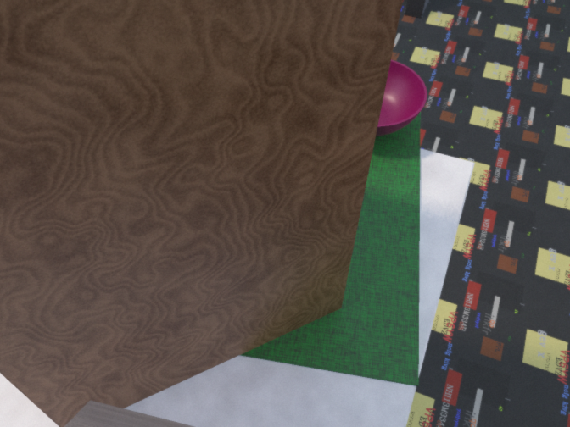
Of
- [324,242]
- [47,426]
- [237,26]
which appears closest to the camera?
[237,26]

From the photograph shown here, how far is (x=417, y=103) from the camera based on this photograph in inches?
28.92

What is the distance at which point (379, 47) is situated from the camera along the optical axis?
314 millimetres

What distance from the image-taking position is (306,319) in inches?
21.97

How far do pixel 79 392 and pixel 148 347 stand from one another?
0.072 metres

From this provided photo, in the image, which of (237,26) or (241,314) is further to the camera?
(241,314)

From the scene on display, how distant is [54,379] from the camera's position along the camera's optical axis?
0.411 meters

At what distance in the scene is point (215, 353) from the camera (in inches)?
20.24

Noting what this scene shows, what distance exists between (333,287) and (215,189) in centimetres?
23.3

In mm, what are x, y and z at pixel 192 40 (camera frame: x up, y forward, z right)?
(82, 249, -44)

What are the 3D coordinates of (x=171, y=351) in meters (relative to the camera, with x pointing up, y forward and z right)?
(-0.123, 0.468, -0.101)

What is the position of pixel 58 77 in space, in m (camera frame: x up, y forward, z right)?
(0.060, 0.229, -0.101)

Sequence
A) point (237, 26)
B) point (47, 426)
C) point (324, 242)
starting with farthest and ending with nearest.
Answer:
point (47, 426) > point (324, 242) > point (237, 26)

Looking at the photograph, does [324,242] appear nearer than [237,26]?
No

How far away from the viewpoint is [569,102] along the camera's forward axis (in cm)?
193.6

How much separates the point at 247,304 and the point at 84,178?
0.753 feet

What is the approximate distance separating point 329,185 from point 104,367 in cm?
23.9

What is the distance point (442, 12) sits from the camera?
228.6 cm

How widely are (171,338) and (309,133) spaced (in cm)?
22.4

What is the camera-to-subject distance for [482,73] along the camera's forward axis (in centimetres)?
203.5

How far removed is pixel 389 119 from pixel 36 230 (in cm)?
56.6

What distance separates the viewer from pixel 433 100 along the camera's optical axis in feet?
6.365
